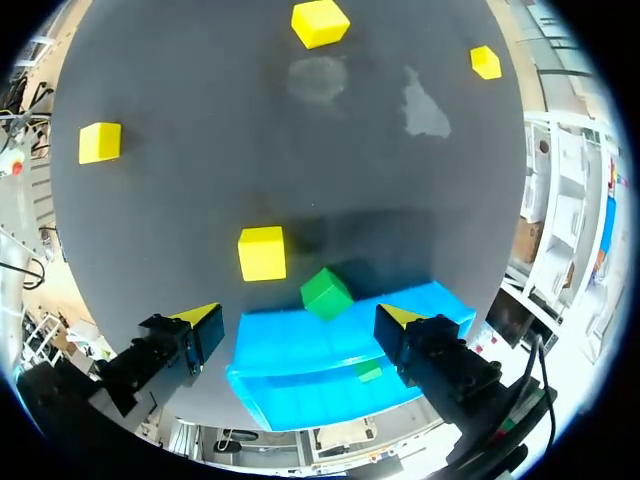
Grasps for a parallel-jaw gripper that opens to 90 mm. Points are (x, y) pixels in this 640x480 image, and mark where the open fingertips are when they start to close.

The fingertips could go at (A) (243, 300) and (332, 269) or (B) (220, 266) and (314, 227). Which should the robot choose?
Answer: B

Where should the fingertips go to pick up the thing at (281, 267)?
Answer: [[231, 249], [298, 245]]

